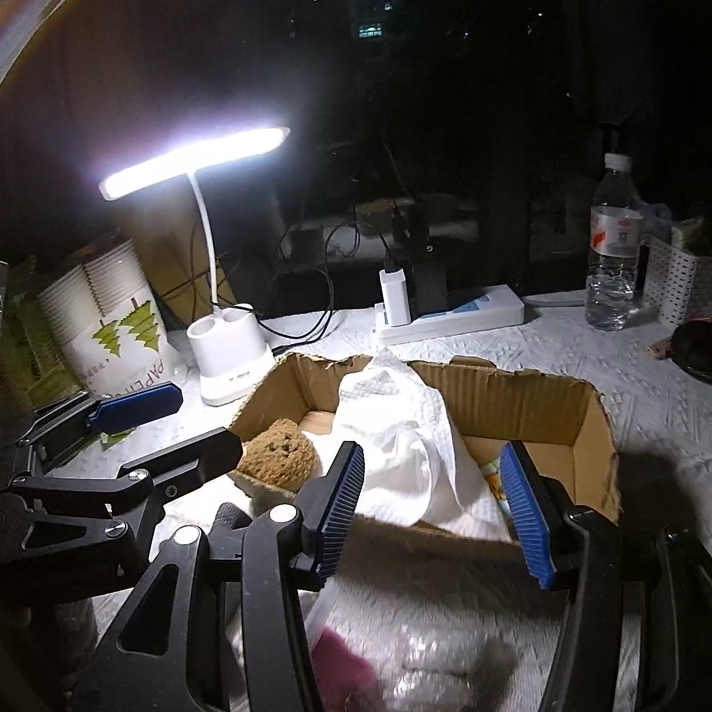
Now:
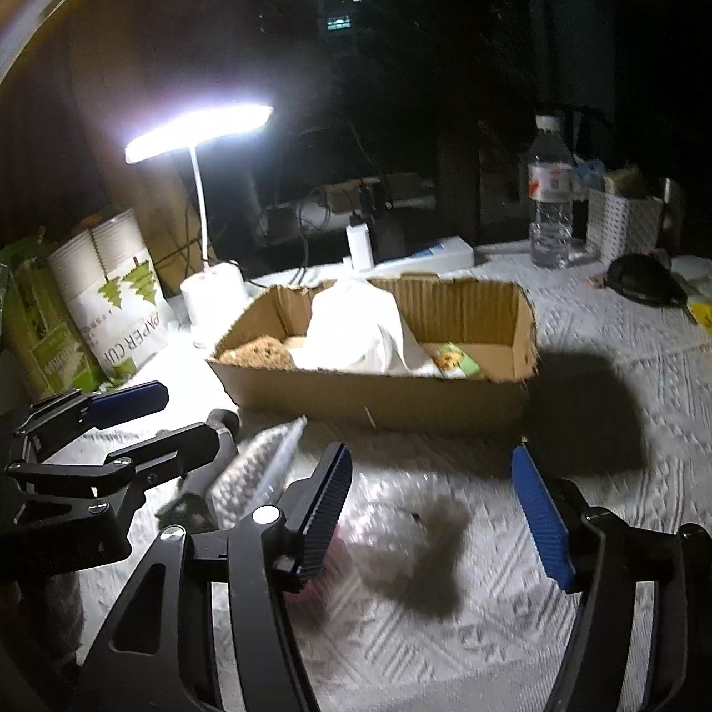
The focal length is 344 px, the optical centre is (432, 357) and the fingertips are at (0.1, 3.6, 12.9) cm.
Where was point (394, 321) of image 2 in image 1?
[443, 432]
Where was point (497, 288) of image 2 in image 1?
[567, 386]
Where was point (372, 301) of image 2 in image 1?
[415, 398]
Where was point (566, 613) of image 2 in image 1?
out of view
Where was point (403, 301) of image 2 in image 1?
[451, 390]
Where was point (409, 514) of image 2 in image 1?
[457, 677]
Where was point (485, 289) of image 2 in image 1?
[552, 386]
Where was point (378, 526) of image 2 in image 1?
[425, 695]
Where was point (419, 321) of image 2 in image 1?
[468, 413]
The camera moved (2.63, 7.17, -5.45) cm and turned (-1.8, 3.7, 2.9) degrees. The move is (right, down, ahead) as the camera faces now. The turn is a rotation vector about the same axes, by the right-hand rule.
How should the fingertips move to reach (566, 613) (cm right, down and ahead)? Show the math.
Match in image 1: out of view, so can't triangulate
Estimated depth ~ 14.1 cm
Right of the camera ~ 7.5 cm
Down from the camera ~ 14.3 cm
Offset = (right, down, depth) - fingertips = (7.5, 14.3, 14.1) - (0.1, 3.6, 12.9) = (7.4, 10.7, 1.2) cm
Is that point where the fingertips would close? no
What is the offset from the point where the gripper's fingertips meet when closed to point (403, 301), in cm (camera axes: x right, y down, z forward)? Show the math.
Match in image 1: (451, 390)
Lens distortion: small
With the camera's turn undone = (451, 390) rotated by (1.8, -3.7, -2.9) degrees = (430, 379)
Disparity in y = 379 - 301 = 78 px
Pixels from centre = 379 - 357 = 22 px
Depth = (focal length * move down - pixels from centre * move ahead) / disparity = (344 * 7.17 - 22 * (-5.45)) / 78 = (2466.48 - (-119.9)) / 78 = 2586.38 / 78 = 33.2 cm
Right of the camera = (x - centre x) * depth / focal length = (403 - 432) * 33.2 / 344 = -2.8 cm
Down from the camera = (y - centre y) * depth / focal length = (301 - 357) * 33.2 / 344 = -5.4 cm
Offset = (right, down, depth) - fingertips = (-2.8, -5.4, 33.2) - (0.1, 3.6, 12.9) = (-2.9, -9.0, 20.3) cm
Is that point where the fingertips would close? no
